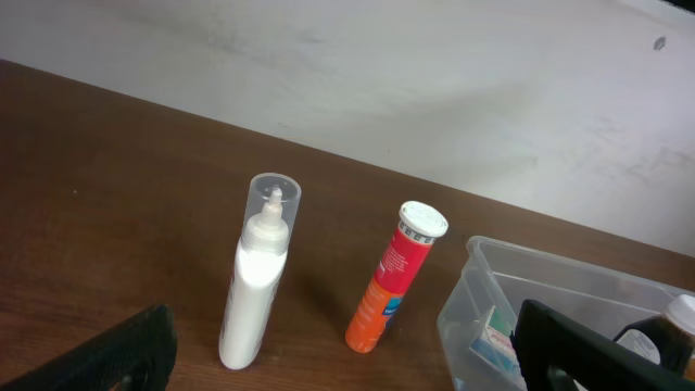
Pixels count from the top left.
Prompt: Camera distance of the container at <513, 273>?
Response: 12.9 in.

Prompt: Test item: indicate whether the white bottle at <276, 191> is located left or right of the gripper.
Response: Left.

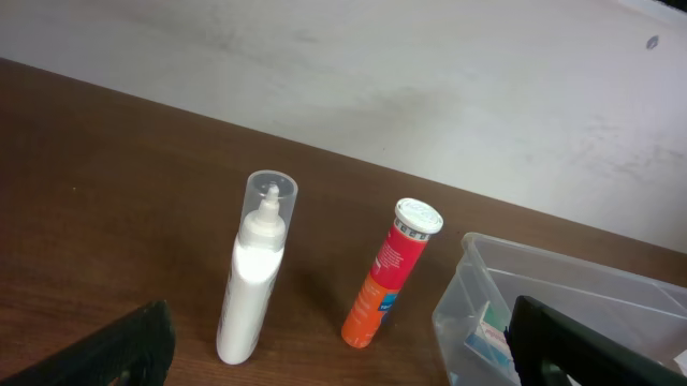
Prompt: Camera distance of the white bottle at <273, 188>?
Response: 7.9 in.

Prompt: Test item: indicate whether the white bottle is located left or right of the gripper.
Response: Left.

